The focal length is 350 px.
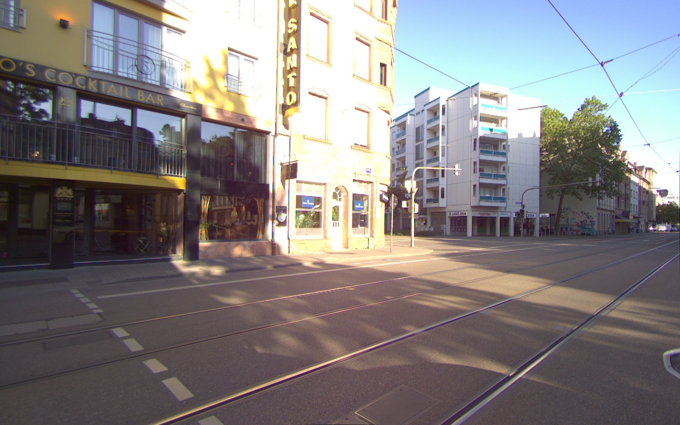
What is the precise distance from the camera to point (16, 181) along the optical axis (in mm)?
10746

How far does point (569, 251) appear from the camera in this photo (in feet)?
57.3

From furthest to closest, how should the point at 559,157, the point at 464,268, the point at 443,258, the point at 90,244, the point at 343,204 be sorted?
the point at 559,157, the point at 343,204, the point at 443,258, the point at 90,244, the point at 464,268

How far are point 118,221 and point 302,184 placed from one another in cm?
932

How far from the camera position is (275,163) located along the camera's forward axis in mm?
14606

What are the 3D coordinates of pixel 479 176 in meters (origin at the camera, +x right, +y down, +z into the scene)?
(16.79, -4.58, 42.95)

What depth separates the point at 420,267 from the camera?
37.0 feet

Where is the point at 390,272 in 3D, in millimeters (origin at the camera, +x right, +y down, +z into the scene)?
(1381, 1580, 10055)

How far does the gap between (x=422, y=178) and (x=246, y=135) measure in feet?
132

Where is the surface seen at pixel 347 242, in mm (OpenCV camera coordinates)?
(265, 1322, 17717)

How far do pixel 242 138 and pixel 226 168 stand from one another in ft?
4.39

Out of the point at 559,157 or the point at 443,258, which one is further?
the point at 559,157

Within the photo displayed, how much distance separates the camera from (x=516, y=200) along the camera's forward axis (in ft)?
127

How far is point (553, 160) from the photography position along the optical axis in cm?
6002

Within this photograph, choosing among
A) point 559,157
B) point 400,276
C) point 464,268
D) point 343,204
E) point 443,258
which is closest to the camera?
point 400,276

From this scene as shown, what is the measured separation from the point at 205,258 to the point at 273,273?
3431 mm

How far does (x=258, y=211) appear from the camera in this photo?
566 inches

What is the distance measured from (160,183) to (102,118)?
2475mm

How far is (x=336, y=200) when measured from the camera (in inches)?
699

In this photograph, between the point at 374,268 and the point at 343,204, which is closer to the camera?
the point at 374,268

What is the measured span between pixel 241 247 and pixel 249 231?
2.21 m

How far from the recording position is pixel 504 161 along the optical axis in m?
44.6

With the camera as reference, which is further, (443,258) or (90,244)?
(443,258)
